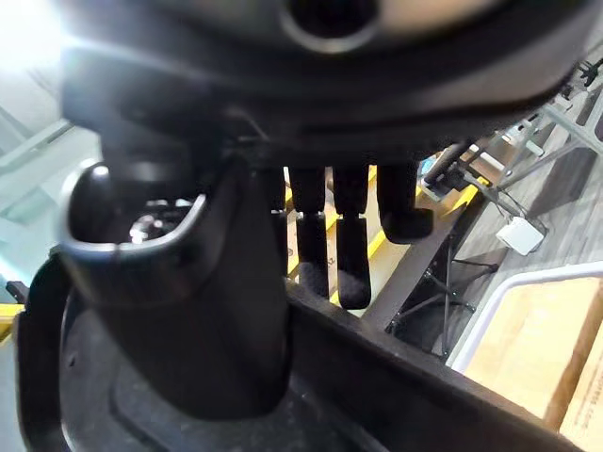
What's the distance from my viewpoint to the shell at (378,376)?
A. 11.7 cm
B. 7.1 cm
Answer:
B
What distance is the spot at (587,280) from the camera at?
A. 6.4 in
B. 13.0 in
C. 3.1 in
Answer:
B
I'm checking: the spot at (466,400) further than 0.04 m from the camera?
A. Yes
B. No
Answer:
A
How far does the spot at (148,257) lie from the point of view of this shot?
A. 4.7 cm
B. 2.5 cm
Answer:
A
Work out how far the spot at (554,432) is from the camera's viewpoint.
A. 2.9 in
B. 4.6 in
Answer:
A
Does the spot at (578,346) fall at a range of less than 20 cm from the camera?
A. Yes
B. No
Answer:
B
